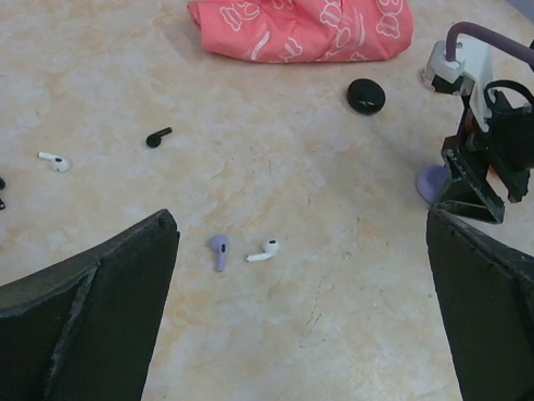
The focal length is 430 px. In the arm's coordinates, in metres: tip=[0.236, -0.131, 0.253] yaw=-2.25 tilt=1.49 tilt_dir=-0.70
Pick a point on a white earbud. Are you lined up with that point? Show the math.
White earbud: pixel (61, 165)
Where the gripper would land if lowered straight down: (245, 360)
Gap right in the image ~ -0.183 m
Gap up in the image ~ 0.152 m
Image right, in the arm's axes = (cos(yaw), sin(yaw)) = (cos(-2.25), sin(-2.25)) = (-0.628, -0.778)
Image up, in the arm's axes = (-sin(yaw), cos(yaw)) = (0.778, -0.628)
Move = gap right * image right + gap up * image up = -0.183 * (-0.628, -0.778) + 0.152 * (0.778, -0.628) = (0.233, 0.047) m
New position = tip + move = (0.236, -0.131) + (0.233, 0.047) = (0.469, -0.084) m
Length of the move = sqrt(0.233**2 + 0.047**2) = 0.238 m
Lined up (within 0.02 m)? 0.238 >= 0.02, so no
